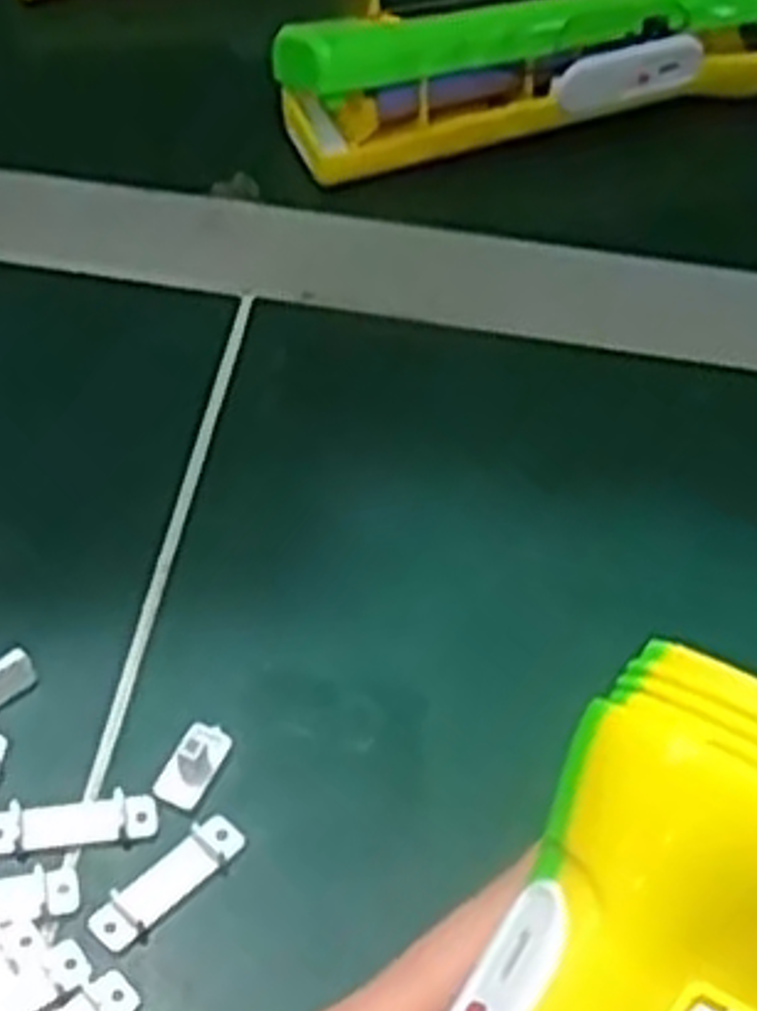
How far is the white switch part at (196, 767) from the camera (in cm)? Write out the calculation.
Edges: (218, 726), (168, 807)
Real span ≈ 2.1 cm
Span in pixels = √((218 - 168)² + (807 - 726)²) = 95 px
Focal length ≈ 1450 px
Depth = focal length × real span / span in pixels = 1450 × 2.1 / 95 = 32.1 cm
